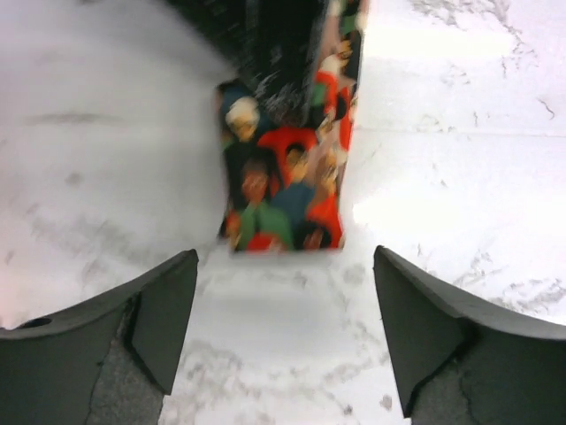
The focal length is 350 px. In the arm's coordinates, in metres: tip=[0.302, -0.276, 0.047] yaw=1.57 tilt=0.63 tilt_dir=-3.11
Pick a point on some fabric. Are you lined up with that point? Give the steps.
Fabric: pixel (284, 170)
Where the gripper would land if it went straight down: (284, 257)
Error right in the picture ≈ 0.000 m
Error up in the picture ≈ 0.037 m
Picture right, in the arm's axes = (cos(yaw), sin(yaw)) = (cos(1.57), sin(1.57)) = (0.001, 1.000)
Picture up, in the arm's axes = (-sin(yaw), cos(yaw)) = (-1.000, 0.001)
Move = error right * picture right + error up * picture up = 0.000 * (0.001, 1.000) + 0.037 * (-1.000, 0.001) = (-0.037, 0.000) m
Target = tip + move = (0.302, -0.276) + (-0.037, 0.000) = (0.265, -0.276) m
Distance to move = sqrt((-0.037)^2 + 0.000^2) = 0.037 m
Lined up (within 0.02 m)? 0.037 >= 0.02, so no
